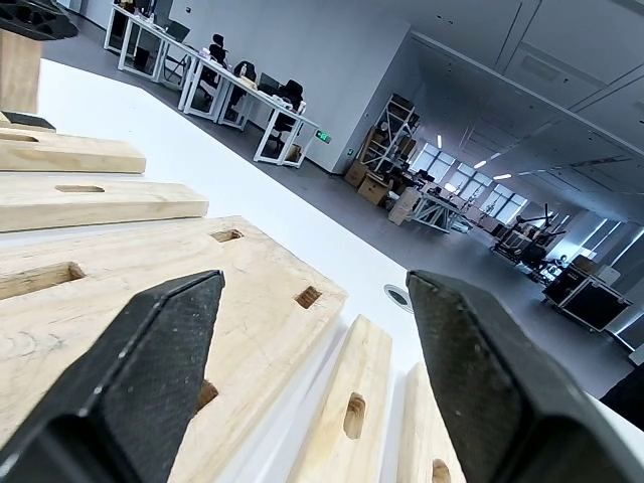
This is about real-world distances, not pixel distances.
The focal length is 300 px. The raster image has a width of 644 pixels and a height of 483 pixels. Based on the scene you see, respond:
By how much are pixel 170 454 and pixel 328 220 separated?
18.90 inches

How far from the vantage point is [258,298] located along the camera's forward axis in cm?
20.4

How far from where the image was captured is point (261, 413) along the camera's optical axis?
14.1cm

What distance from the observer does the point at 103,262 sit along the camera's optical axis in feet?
0.534

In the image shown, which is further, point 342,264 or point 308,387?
point 342,264

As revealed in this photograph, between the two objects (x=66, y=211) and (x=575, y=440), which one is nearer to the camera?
(x=575, y=440)

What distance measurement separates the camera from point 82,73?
528mm

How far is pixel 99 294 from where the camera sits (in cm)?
14.5

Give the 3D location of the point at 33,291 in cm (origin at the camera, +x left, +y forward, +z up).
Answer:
(13.2, 14.1, -1.4)

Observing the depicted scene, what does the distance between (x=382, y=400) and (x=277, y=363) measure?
7.4cm

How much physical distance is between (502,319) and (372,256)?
42.8cm

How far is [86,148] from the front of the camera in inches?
10.53

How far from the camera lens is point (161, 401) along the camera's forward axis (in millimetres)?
65

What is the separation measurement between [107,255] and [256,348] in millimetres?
97

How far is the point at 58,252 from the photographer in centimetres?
15.4

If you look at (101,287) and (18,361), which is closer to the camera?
(18,361)

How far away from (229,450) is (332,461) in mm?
49

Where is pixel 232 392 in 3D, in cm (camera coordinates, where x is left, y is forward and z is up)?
(3.8, 13.7, -5.8)

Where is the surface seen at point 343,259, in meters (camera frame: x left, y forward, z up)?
(-0.036, 0.419, 0.004)

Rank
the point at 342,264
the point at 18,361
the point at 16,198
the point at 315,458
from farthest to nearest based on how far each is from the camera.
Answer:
the point at 342,264 → the point at 16,198 → the point at 315,458 → the point at 18,361

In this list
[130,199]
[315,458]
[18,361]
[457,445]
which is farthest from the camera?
[130,199]

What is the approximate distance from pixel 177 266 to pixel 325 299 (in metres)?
0.113

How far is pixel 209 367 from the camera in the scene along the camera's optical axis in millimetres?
141
